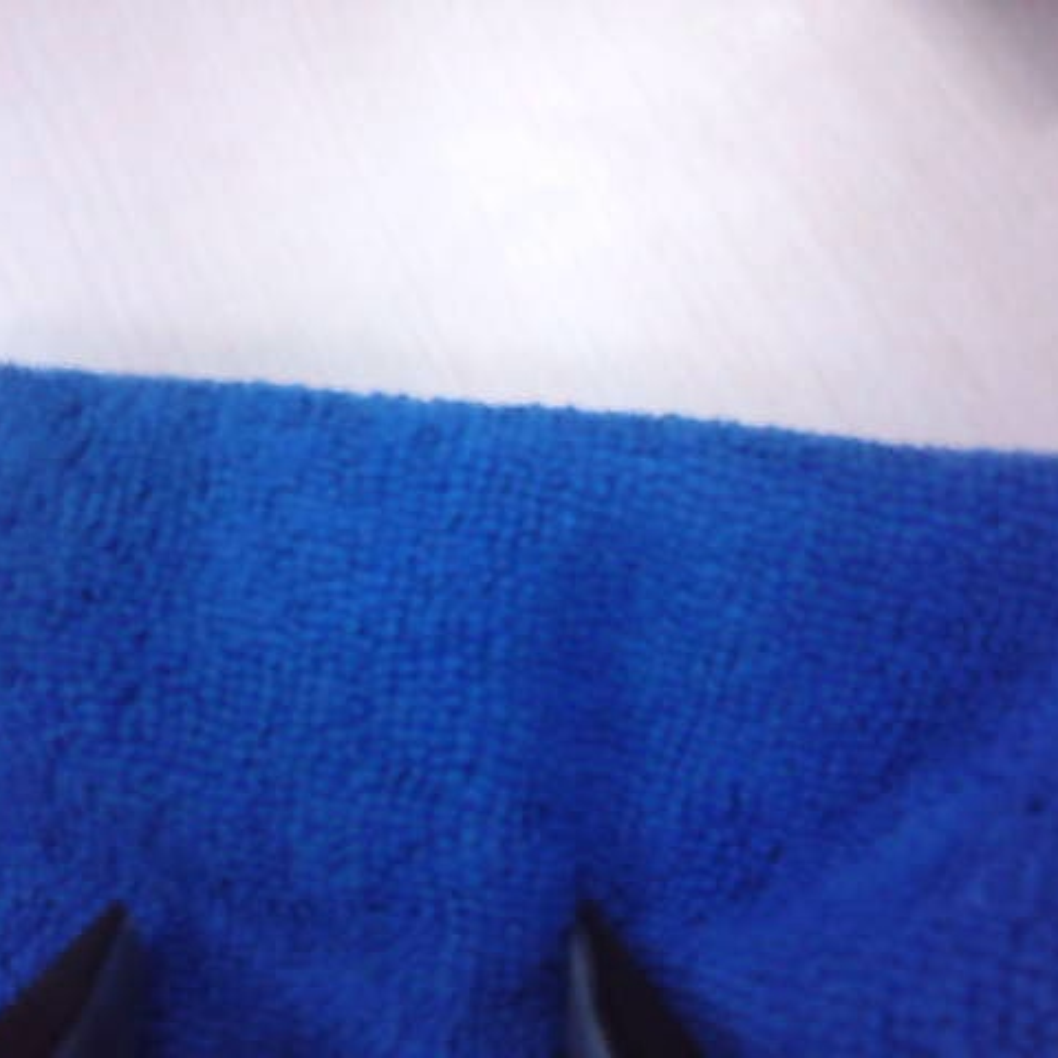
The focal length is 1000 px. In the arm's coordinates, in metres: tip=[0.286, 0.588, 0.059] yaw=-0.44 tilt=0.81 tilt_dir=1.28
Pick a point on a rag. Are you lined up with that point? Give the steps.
Rag: pixel (435, 664)
Where the gripper would land, going straight down: (364, 910)
Error right in the picture ≈ 0.008 m
Error up in the picture ≈ 0.024 m
Picture right, in the arm's axes = (cos(yaw), sin(yaw)) = (cos(-0.44), sin(-0.44)) = (0.905, -0.426)
Picture up, in the arm's axes = (-sin(yaw), cos(yaw)) = (0.426, 0.905)
Move = error right × picture right + error up × picture up = 0.008 × (0.905, -0.426) + 0.024 × (0.426, 0.905) = (0.017, 0.018) m
Goal = tip + move = (0.286, 0.588) + (0.017, 0.018) = (0.303, 0.606) m
Length of the move = √(0.017² + 0.018²) = 0.025 m
Lined up (within 0.02 m)? 0.025 ≥ 0.02, so no
